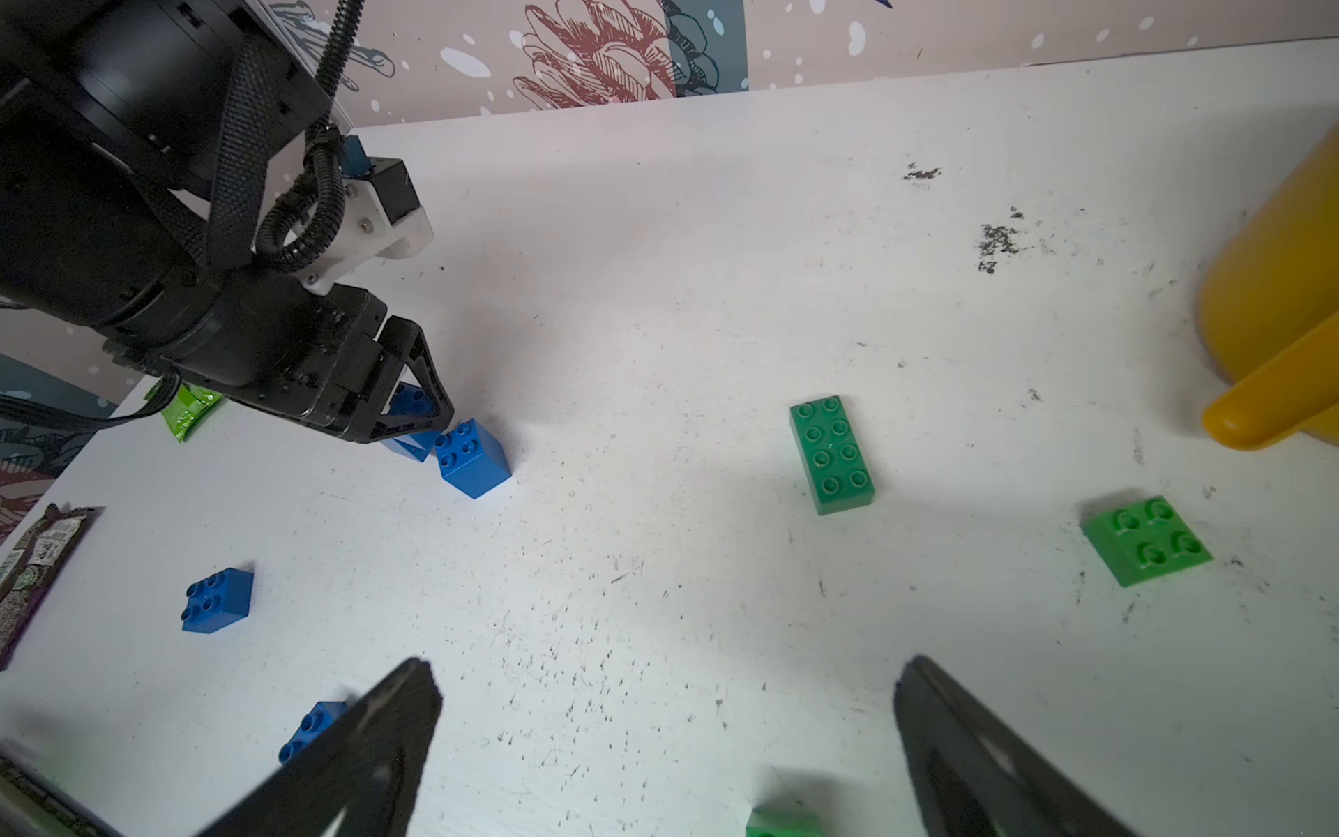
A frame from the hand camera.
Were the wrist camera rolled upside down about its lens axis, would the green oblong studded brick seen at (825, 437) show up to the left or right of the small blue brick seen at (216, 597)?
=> left
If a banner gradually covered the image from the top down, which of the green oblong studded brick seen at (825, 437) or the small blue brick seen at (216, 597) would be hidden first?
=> the green oblong studded brick
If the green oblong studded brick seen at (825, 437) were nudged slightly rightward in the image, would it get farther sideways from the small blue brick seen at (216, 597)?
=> yes
